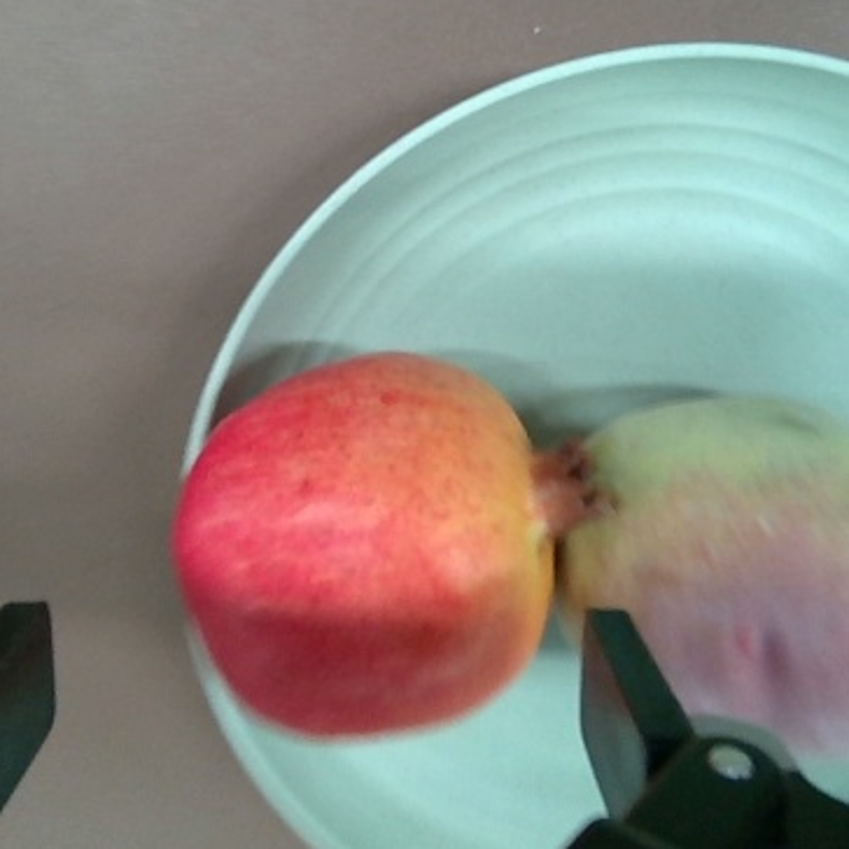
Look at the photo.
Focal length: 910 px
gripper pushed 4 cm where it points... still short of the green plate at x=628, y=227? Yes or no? yes
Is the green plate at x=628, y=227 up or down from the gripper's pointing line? Go up.
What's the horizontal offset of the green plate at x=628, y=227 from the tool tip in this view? Maybe 7.1 cm to the right.
